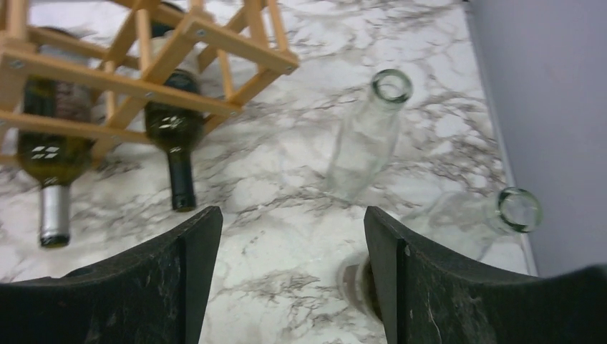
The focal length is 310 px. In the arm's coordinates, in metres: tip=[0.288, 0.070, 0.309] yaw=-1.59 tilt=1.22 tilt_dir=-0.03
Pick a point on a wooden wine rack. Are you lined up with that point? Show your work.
Wooden wine rack: pixel (23, 64)
Spot straight below the gripper: (300, 262)
Offset right in the image ≈ -0.226 m
Offset up in the image ≈ 0.141 m
Image right, in the arm's axes = (cos(yaw), sin(yaw)) = (cos(-1.59), sin(-1.59)) = (-0.019, -1.000)
Image up, in the arm's axes = (-sin(yaw), cos(yaw)) = (1.000, -0.019)
Move = offset right * image right + offset up * image up = -0.226 * (-0.019, -1.000) + 0.141 * (1.000, -0.019) = (0.145, 0.223) m
New position = tip + move = (0.288, 0.070) + (0.145, 0.223) = (0.433, 0.293) m
Length of the move = sqrt(0.145^2 + 0.223^2) = 0.266 m
Lined up (within 0.02 m)? 0.266 >= 0.02, so no
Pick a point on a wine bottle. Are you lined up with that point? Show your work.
Wine bottle: pixel (54, 155)
Spot straight below the gripper: (300, 262)
Offset right in the image ≈ -0.292 m
Offset up in the image ≈ 0.115 m
Image right, in the arm's axes = (cos(yaw), sin(yaw)) = (cos(-1.59), sin(-1.59)) = (-0.019, -1.000)
Image up, in the arm's axes = (-sin(yaw), cos(yaw)) = (1.000, -0.019)
Move = offset right * image right + offset up * image up = -0.292 * (-0.019, -1.000) + 0.115 * (1.000, -0.019) = (0.121, 0.290) m
New position = tip + move = (0.288, 0.070) + (0.121, 0.290) = (0.409, 0.360) m
Length of the move = sqrt(0.121^2 + 0.290^2) = 0.314 m
Lined up (within 0.02 m)? 0.314 >= 0.02, so no
